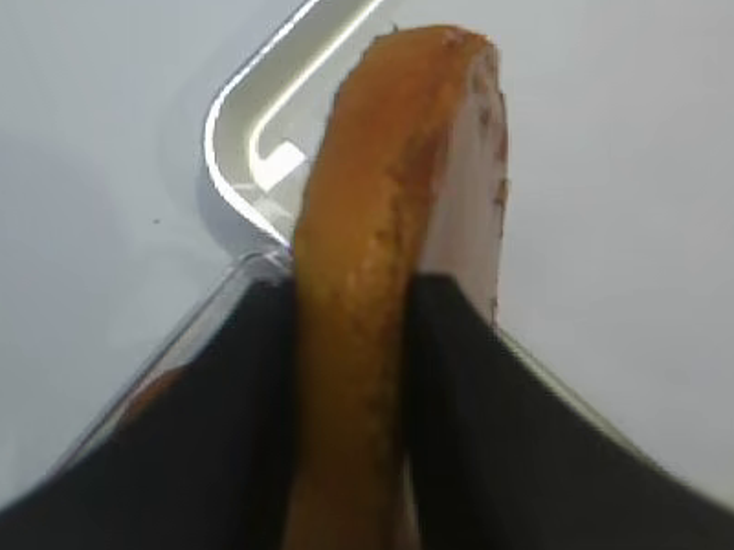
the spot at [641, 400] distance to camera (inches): 13.0
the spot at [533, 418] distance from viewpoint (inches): 3.3
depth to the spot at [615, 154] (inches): 13.1
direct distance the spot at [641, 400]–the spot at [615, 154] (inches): 3.5
